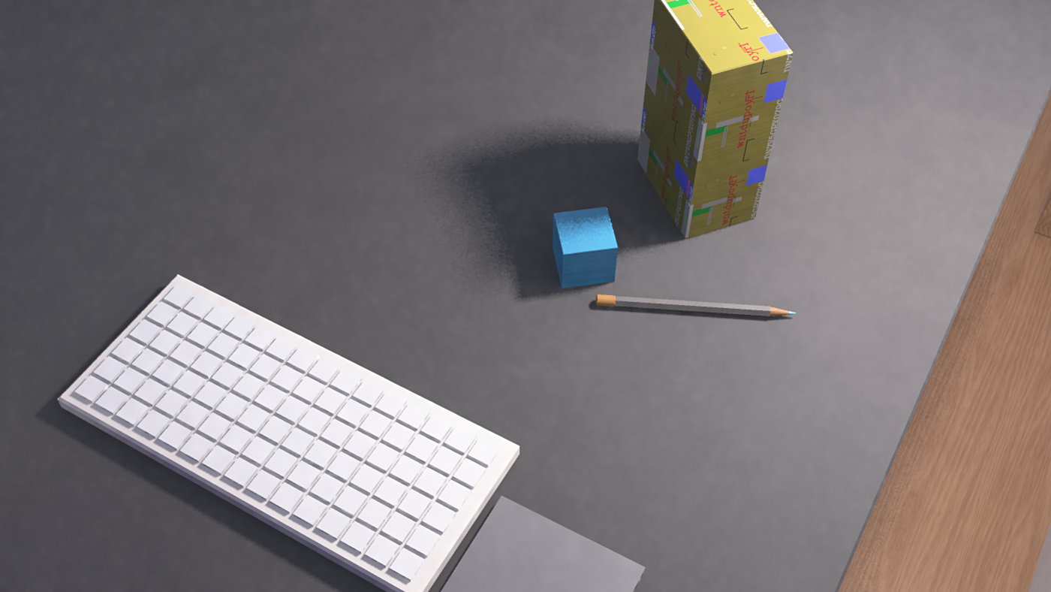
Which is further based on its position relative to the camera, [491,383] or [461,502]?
[491,383]

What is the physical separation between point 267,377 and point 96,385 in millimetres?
120

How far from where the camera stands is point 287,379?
850 millimetres

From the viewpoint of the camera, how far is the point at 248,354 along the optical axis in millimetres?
863

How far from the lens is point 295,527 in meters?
0.783

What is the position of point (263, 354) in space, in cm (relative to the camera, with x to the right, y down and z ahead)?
(-18.8, 4.2, 86.3)

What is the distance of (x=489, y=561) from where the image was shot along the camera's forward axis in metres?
0.776

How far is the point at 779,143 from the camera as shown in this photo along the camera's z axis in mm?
1016

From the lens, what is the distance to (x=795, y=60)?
42.50 inches

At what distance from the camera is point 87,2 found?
1.129 meters

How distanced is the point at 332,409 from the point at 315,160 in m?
0.259

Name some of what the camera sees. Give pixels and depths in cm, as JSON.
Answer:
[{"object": "keyboard", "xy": [294, 435], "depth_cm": 82.2}, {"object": "box", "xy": [711, 109], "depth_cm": 84.1}]

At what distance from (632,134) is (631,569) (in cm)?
40.2

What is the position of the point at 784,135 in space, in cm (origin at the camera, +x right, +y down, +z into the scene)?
(22.1, -13.6, 102.2)

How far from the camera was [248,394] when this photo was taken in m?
0.842

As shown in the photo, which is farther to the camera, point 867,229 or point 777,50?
point 867,229

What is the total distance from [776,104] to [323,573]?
453 mm
